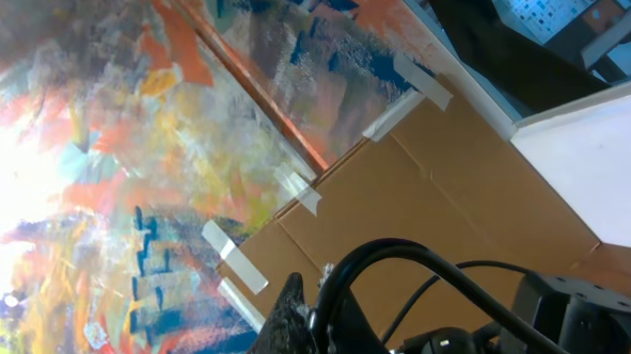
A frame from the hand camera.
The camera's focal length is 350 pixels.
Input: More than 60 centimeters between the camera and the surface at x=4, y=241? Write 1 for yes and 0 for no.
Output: 1
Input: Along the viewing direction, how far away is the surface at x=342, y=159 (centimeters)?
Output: 90.5 centimeters
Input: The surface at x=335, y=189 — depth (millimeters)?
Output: 900 millimeters
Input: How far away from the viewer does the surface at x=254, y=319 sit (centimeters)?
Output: 88.9 centimeters
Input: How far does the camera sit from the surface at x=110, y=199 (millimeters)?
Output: 922 millimeters
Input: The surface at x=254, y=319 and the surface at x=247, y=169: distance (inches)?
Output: 15.3 inches
